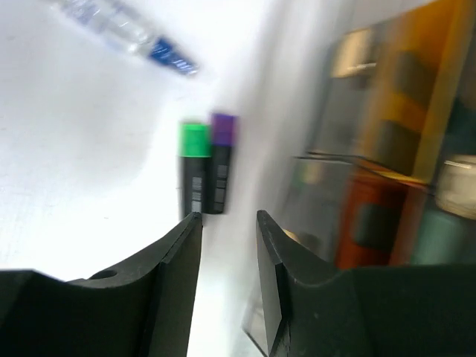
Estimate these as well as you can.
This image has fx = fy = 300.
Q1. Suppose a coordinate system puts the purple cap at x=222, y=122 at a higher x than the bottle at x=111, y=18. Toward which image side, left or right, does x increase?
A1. right

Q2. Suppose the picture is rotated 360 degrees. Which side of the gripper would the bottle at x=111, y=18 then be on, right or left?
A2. left

